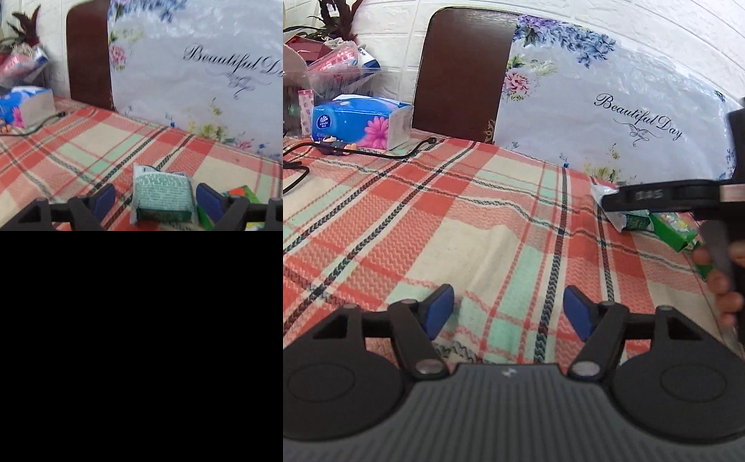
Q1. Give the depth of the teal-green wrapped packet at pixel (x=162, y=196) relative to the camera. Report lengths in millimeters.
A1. 146 mm.

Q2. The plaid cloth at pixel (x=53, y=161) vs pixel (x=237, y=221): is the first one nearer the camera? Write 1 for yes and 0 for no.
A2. 0

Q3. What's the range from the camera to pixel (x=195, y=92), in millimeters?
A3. 281 mm.

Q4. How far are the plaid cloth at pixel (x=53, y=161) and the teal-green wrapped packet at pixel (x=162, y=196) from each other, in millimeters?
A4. 172 mm.

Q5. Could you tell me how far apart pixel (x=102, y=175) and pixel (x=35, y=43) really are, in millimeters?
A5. 543 mm.

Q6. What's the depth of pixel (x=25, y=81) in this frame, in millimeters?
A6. 462 mm.

